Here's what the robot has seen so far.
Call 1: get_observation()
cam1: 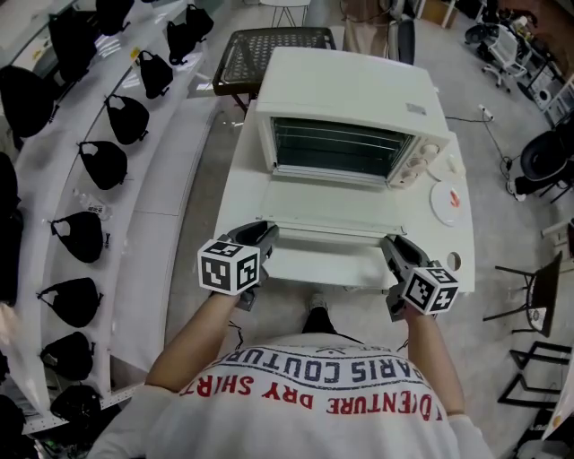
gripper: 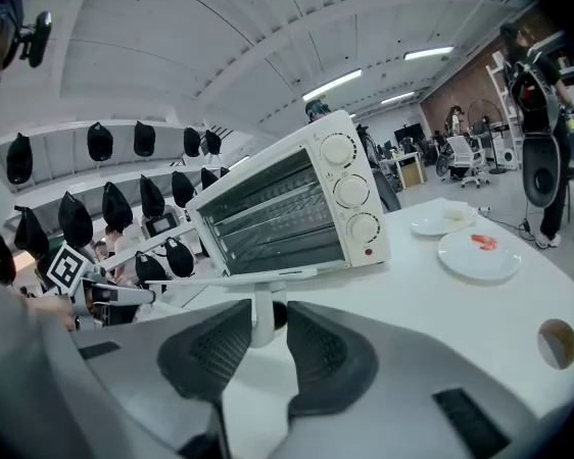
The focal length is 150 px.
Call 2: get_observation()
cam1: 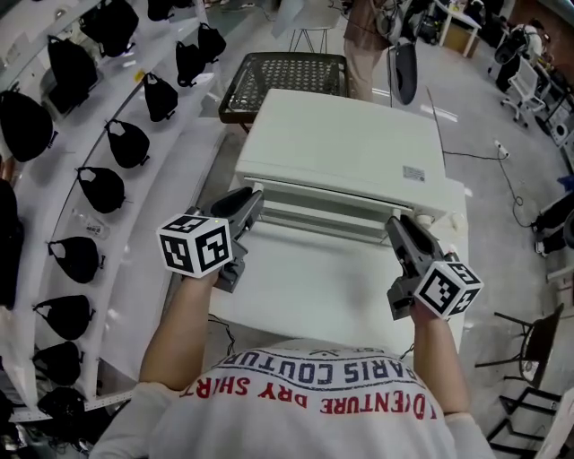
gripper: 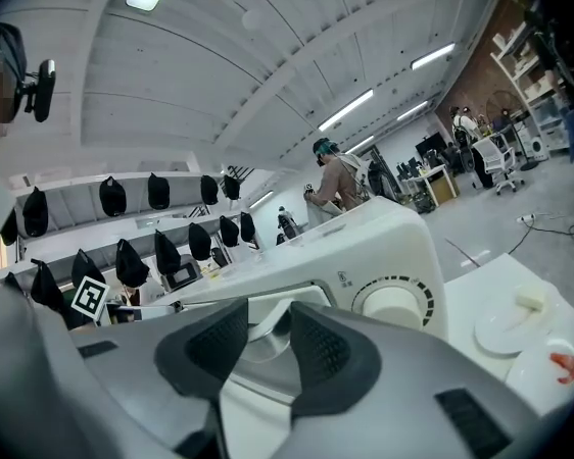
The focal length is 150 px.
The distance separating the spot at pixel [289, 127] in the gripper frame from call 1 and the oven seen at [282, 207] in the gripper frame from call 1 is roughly 5.112 m.
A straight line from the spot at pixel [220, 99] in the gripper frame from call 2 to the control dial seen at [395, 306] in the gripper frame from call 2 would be 2.343 m long.
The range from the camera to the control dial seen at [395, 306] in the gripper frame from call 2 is 0.074 m.
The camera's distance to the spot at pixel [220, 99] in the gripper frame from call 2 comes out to 1.459 m.
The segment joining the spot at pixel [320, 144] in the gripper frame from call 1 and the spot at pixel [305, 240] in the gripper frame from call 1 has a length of 0.188 m.
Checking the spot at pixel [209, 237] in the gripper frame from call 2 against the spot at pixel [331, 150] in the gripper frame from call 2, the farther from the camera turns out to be the spot at pixel [331, 150] in the gripper frame from call 2.
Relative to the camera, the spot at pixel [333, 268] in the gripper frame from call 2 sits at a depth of 0.100 m.
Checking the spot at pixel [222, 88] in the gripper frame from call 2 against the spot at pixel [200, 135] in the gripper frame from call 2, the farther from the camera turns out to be the spot at pixel [200, 135] in the gripper frame from call 2.
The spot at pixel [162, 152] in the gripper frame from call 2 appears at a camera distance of 1.459 m.
